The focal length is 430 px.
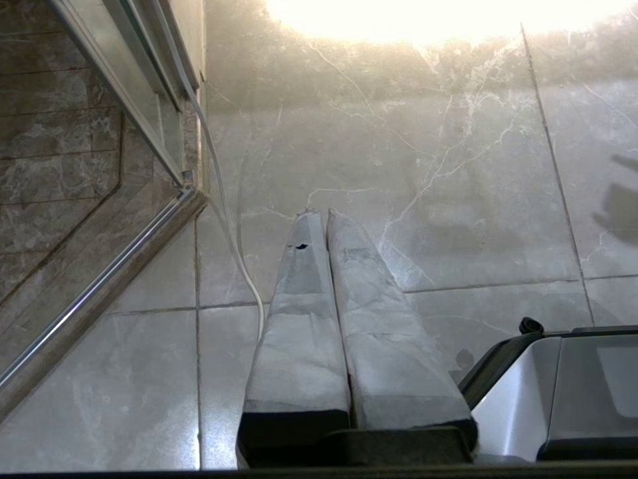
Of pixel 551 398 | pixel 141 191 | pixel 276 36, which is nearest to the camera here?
pixel 551 398

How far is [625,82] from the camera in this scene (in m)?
0.766

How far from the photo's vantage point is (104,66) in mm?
359

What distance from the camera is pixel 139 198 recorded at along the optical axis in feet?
2.073

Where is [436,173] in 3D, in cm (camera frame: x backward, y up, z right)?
(-70.4, 10.3, 18.5)

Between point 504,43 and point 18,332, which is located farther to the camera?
point 504,43

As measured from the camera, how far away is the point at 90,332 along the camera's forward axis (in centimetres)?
59.6

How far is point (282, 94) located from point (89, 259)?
407 millimetres

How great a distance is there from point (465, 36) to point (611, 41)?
0.814 feet

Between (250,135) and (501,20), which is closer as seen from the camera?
(250,135)

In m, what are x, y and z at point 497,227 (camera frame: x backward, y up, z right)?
(-0.685, 0.017, 0.273)

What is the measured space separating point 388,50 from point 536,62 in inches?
9.97

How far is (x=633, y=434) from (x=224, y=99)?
67.8 centimetres

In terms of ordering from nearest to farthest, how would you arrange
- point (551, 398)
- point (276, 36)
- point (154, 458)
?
1. point (551, 398)
2. point (154, 458)
3. point (276, 36)

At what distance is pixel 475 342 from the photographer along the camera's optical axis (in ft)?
2.088

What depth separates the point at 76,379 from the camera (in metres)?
0.578

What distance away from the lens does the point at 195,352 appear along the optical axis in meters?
0.602

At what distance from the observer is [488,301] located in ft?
2.145

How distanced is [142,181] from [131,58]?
21.0cm

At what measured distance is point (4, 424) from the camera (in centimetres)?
55.5

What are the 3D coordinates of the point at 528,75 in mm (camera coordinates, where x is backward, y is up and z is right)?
(-761, 278, 354)

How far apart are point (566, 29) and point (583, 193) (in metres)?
0.306

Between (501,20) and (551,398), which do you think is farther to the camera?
(501,20)
